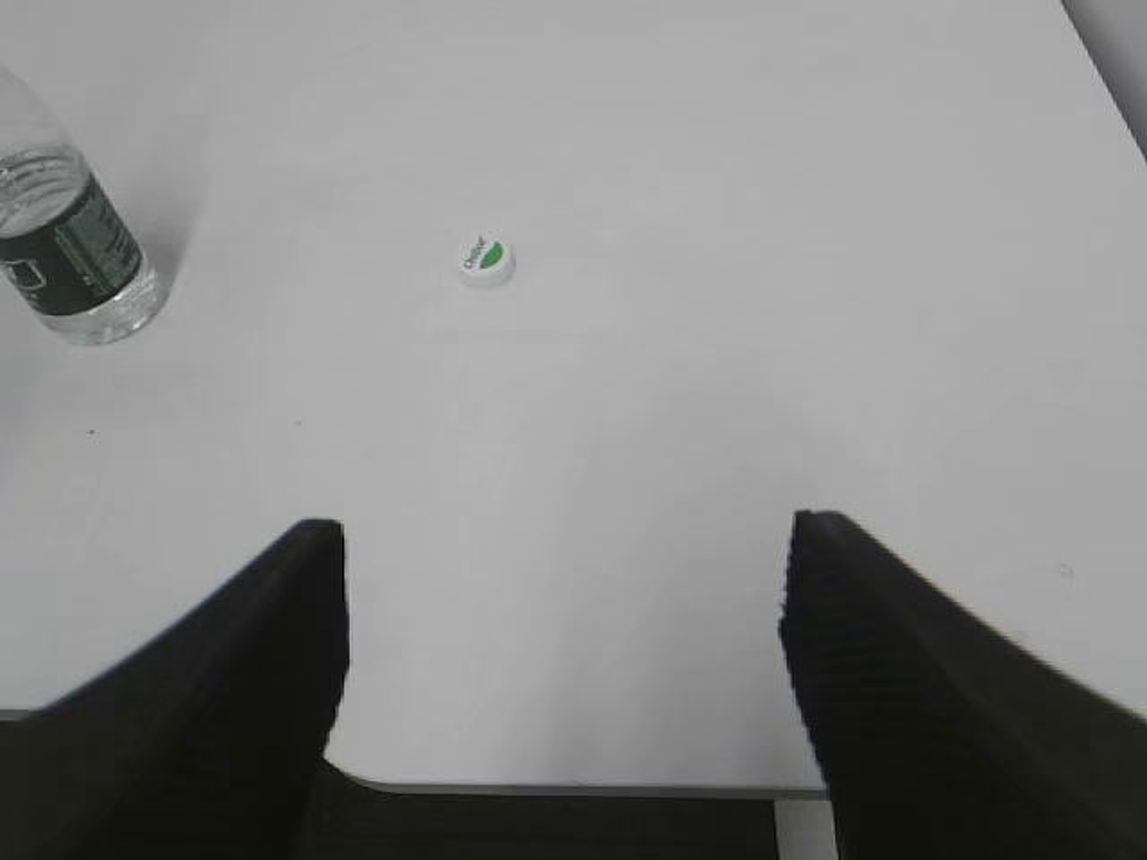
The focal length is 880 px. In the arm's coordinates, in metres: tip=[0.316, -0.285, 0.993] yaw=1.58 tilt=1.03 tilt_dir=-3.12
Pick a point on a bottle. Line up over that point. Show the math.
Bottle: at (74, 260)
Going straight down, the gripper lands at: (565, 844)
Error right in the image ≈ -0.227 m
Error up in the image ≈ 0.243 m
Image right, in the arm's axes = (cos(yaw), sin(yaw)) = (cos(1.58), sin(1.58)) = (-0.009, 1.000)
Image up, in the arm's axes = (-sin(yaw), cos(yaw)) = (-1.000, -0.009)
Move = error right × image right + error up × image up = -0.227 × (-0.009, 1.000) + 0.243 × (-1.000, -0.009) = (-0.241, -0.229) m
Goal = tip + move = (0.316, -0.285) + (-0.241, -0.229) = (0.075, -0.514) m
Length of the move = √((-0.241)² + (-0.229)²) = 0.332 m
Lined up before moving (within 0.02 m)? 0.332 ≥ 0.02, so no
